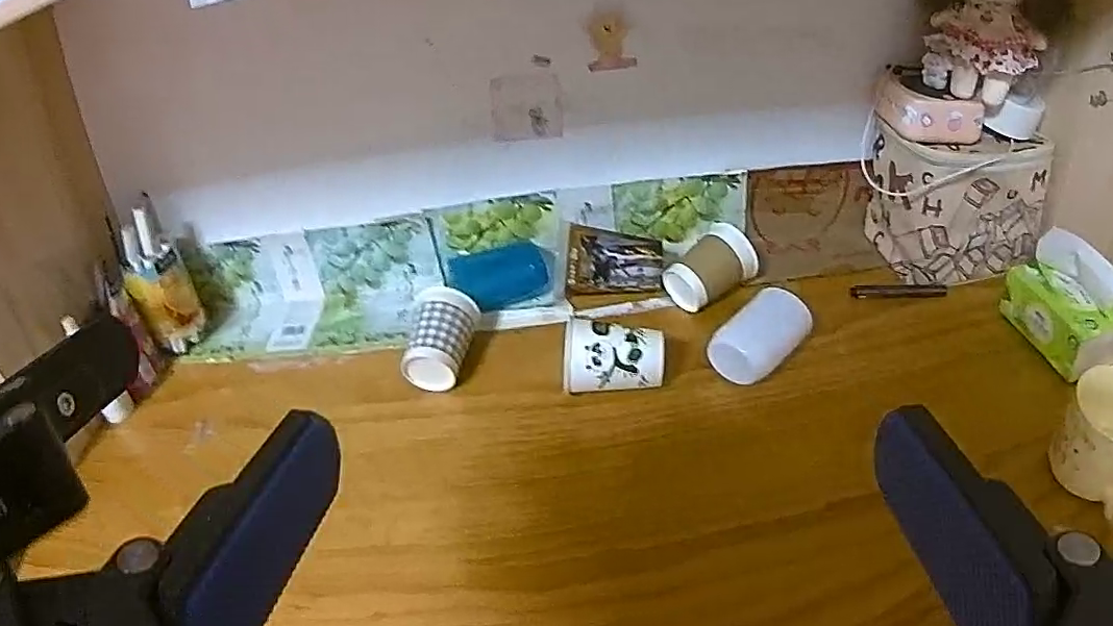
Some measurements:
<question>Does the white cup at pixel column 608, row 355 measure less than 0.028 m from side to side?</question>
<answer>no</answer>
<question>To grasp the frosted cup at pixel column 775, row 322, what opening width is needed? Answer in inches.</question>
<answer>2.3 in</answer>
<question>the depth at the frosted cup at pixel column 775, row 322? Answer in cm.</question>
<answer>57.0 cm</answer>
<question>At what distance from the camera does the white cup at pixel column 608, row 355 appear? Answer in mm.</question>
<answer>552 mm</answer>
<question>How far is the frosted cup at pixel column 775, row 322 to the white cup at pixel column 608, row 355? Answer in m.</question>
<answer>0.156 m</answer>
